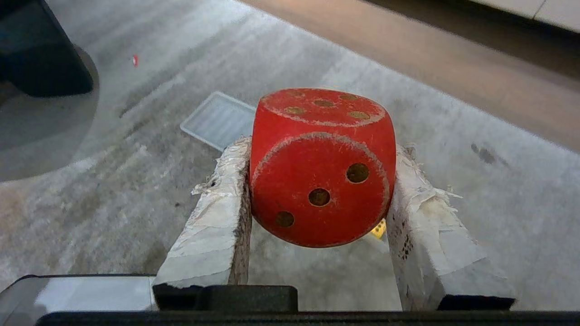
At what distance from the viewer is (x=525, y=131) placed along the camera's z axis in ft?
2.73

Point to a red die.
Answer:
[321,167]

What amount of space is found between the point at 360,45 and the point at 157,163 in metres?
0.81

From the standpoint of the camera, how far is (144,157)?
2.788ft

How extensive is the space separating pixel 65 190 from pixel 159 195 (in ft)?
0.91

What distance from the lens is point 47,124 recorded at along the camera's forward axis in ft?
3.10

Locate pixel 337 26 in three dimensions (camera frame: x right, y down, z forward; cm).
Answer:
(18.7, -54.0, 113.3)

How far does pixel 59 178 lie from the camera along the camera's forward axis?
83.2 cm

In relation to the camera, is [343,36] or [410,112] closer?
[410,112]

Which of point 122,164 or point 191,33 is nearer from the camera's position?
point 122,164

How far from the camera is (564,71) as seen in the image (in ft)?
3.13

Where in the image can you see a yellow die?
(378, 229)

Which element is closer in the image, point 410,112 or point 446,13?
point 410,112

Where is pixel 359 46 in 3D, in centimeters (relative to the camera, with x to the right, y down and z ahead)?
(25.5, -43.3, 106.3)

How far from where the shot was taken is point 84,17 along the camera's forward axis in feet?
4.15

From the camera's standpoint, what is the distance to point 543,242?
26.51 inches

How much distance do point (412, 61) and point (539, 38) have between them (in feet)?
1.61

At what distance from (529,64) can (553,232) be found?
61.1 centimetres

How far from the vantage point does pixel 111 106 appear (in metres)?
0.97
